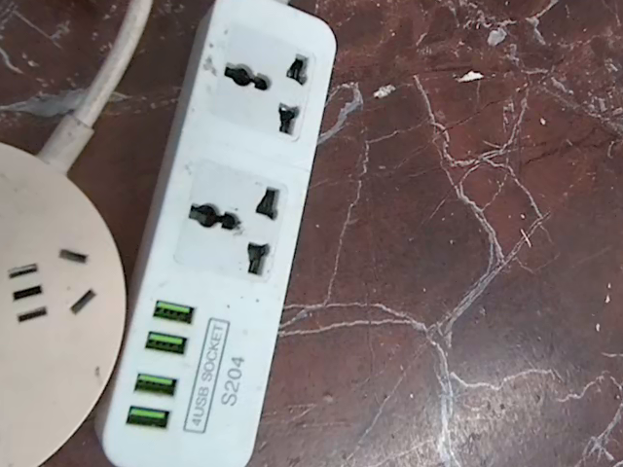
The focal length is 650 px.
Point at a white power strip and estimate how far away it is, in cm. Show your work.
Pixel: (182, 414)
Edge pixels: (149, 221), (294, 251)
Apparent size = sqrt((294 - 149)**2 + (251 - 221)**2) = 148 px
Physical size ~ 5.1 cm
Depth = focal length * physical size / apparent size = 650 * 5.1 / 148 = 22.4 cm
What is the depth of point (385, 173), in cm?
29.4
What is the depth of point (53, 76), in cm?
23.8
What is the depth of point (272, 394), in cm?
25.7
